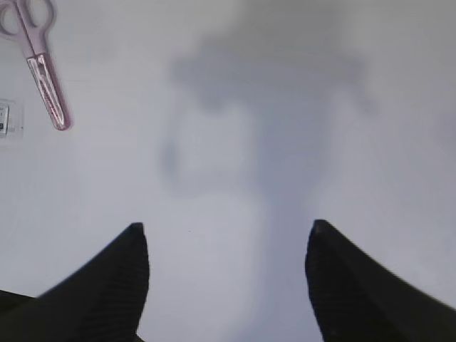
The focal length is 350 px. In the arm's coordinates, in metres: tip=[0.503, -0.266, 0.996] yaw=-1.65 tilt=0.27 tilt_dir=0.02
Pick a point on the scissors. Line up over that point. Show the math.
Scissors: pixel (30, 35)
Going straight down, the gripper lands at: (228, 150)
Gap right in the picture ≈ -0.175 m
Gap up in the picture ≈ 0.103 m
Picture right, in the arm's axes = (cos(yaw), sin(yaw)) = (cos(-1.65), sin(-1.65)) = (-0.079, -0.997)
Picture up, in the arm's axes = (-sin(yaw), cos(yaw)) = (0.997, -0.079)
Move = gap right * picture right + gap up * picture up = -0.175 * (-0.079, -0.997) + 0.103 * (0.997, -0.079) = (0.117, 0.166) m
Goal = tip + move = (0.503, -0.266) + (0.117, 0.166) = (0.620, -0.100) m
Length of the move = sqrt(0.117^2 + 0.166^2) = 0.203 m
Lined up to begin with (within 0.02 m)? 0.203 >= 0.02, so no
